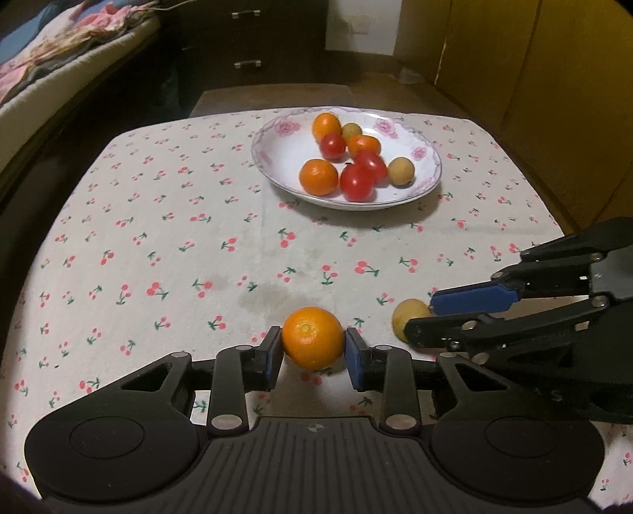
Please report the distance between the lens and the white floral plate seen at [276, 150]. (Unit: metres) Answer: 0.285
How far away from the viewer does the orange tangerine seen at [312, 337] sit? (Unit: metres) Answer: 0.135
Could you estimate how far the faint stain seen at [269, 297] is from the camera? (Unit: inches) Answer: 8.0
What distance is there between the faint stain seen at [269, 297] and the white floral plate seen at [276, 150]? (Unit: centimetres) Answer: 16.2
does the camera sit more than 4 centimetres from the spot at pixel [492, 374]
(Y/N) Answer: Y.
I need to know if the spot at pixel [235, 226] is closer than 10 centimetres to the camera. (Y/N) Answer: N.
